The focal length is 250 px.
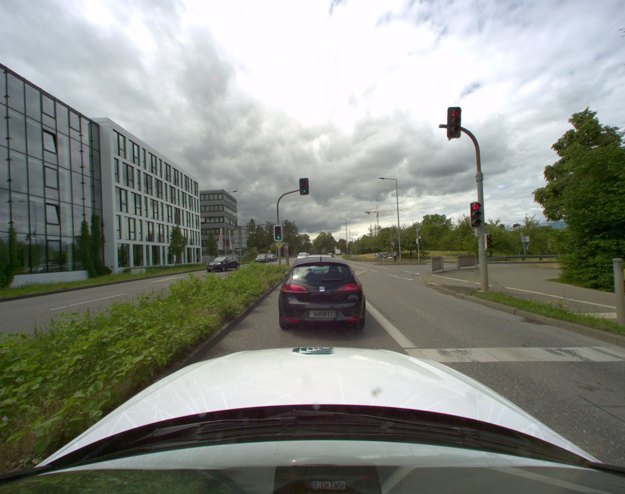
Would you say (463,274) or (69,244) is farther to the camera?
(69,244)

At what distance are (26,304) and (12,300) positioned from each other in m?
1.58

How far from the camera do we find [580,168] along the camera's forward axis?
996cm

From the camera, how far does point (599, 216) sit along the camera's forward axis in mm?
9565

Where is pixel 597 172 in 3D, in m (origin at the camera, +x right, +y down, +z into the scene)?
(11.03, -2.86, 9.96)

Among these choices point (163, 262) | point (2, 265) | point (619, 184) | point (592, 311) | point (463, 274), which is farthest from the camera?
point (163, 262)

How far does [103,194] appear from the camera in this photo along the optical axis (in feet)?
98.9

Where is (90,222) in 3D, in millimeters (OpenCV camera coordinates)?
(-25665, -2787, 28739)

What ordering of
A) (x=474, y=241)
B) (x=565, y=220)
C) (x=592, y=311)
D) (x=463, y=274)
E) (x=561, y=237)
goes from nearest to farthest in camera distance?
(x=592, y=311), (x=565, y=220), (x=561, y=237), (x=463, y=274), (x=474, y=241)

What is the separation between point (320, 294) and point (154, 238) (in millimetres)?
41597

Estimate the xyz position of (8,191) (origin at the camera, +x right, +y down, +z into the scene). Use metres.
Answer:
(-25.32, -4.58, 20.71)

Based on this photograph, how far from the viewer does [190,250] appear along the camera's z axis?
50.3m

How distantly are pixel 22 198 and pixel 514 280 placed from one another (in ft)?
121

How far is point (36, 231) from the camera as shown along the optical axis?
2625cm

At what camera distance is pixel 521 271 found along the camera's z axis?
1609 cm

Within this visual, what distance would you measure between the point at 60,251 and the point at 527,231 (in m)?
68.6

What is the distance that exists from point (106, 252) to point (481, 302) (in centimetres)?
3741

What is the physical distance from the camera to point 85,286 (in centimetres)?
1254

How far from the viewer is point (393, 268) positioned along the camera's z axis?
73.0 feet

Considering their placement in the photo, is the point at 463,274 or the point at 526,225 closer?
the point at 463,274

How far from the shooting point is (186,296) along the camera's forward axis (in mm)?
6271

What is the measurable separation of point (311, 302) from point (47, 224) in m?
31.9

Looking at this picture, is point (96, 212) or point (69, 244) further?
point (96, 212)
